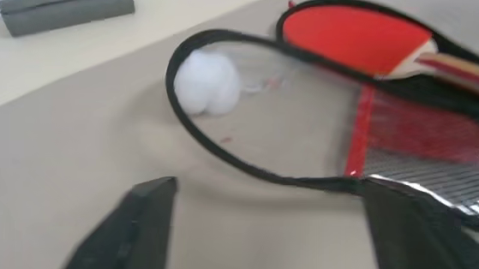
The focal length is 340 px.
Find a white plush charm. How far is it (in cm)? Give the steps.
Position in the image: (208, 82)
Endpoints: (208, 51), (208, 112)
Size in the image = 112 - 51 = 61 px
Actual size ≈ 5.1 cm
Depth = focal length × actual size / size in the image = 340 × 5.1 / 61 = 28.4 cm
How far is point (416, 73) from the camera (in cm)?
32.2
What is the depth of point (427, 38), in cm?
36.7
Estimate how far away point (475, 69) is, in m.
0.307
